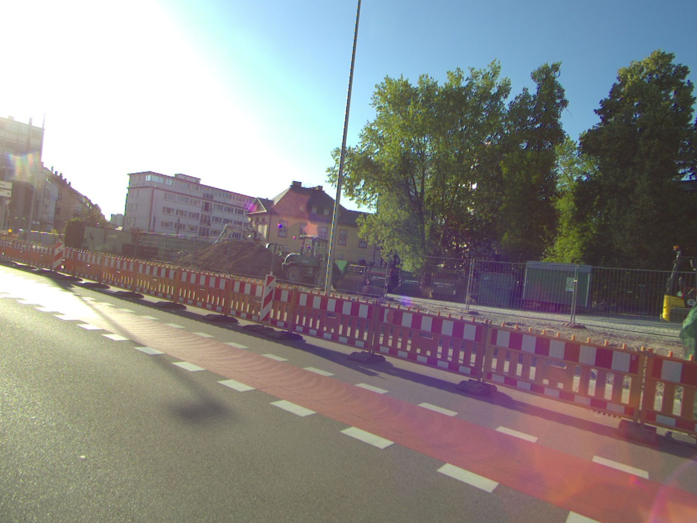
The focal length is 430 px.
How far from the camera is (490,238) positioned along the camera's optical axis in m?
45.0

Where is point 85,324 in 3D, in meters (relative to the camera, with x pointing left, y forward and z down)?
(4.96, 7.94, 1.13)

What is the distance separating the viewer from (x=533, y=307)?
2699 centimetres

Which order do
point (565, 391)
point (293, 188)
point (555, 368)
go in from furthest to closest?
point (293, 188)
point (555, 368)
point (565, 391)

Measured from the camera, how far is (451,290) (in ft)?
94.1

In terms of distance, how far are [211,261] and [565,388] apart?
73.1ft

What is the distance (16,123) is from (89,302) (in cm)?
8720

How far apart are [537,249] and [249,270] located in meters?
20.5

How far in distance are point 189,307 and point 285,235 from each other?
198ft

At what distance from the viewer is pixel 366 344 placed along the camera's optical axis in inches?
334

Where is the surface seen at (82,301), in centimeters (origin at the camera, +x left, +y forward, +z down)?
(677, 1076, 99)

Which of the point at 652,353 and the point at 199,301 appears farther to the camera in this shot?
the point at 199,301

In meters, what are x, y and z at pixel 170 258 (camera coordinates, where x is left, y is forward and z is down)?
(13.34, 31.93, -0.21)

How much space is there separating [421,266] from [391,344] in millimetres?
30729

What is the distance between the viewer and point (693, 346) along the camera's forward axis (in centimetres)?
1178

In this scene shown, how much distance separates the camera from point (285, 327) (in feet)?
31.7

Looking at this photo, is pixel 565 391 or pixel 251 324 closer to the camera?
pixel 565 391

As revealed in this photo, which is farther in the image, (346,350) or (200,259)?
(200,259)

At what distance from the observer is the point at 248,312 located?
1235 cm

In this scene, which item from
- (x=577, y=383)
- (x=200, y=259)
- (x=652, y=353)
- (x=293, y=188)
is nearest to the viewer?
(x=577, y=383)

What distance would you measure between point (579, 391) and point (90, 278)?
1509 centimetres

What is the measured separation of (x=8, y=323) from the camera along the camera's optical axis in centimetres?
699

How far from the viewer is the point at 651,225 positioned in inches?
1058
